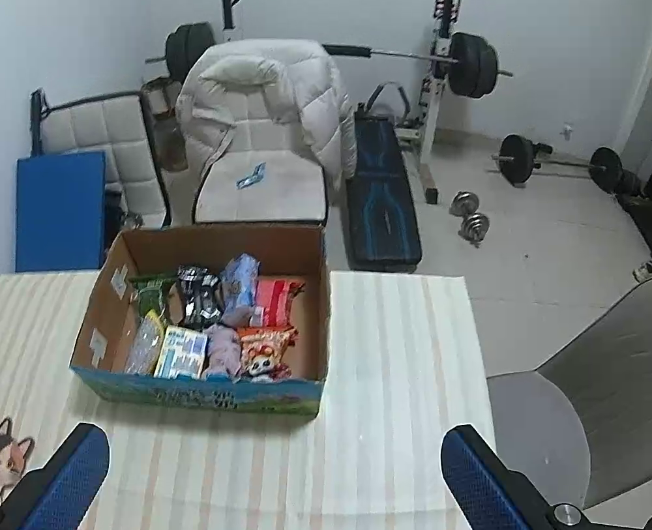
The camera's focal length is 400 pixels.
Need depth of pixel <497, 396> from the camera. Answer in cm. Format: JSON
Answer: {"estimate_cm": 86.6}
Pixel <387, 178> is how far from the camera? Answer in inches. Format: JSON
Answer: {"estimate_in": 73.0}
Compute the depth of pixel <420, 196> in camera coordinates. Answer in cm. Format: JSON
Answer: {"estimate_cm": 207.4}
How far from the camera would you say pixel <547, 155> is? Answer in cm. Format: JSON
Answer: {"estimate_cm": 240.1}
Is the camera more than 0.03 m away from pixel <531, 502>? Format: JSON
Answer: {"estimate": true}
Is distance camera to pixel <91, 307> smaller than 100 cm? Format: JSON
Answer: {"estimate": true}
